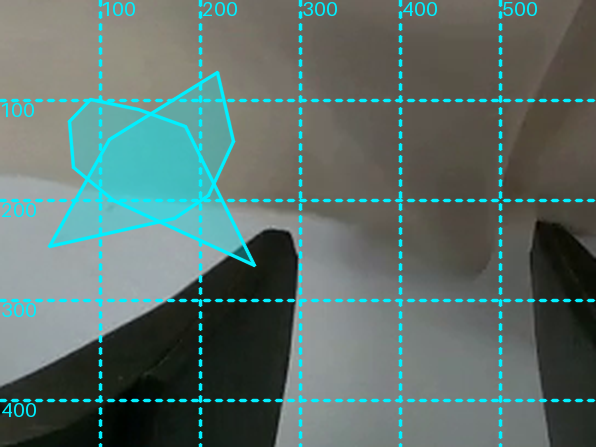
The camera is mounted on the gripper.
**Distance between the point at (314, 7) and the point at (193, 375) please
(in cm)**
The distance is about 8.7 centimeters.

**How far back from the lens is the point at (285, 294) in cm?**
Estimated at 14.1 centimeters.

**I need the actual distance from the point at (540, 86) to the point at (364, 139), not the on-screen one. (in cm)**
About 3.7 centimeters, straight-line.

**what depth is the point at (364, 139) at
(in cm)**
Roughly 16.4 centimeters from the viewpoint.

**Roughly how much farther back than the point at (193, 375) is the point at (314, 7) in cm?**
About 6.6 centimeters further away.

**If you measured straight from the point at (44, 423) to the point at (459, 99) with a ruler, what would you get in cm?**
My estimate is 9.5 centimeters.

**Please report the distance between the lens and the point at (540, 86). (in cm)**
It's about 14.1 centimeters away.

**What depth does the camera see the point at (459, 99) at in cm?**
Around 14.8 centimeters.

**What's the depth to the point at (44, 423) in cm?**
The point at (44, 423) sits about 7.4 centimeters away.

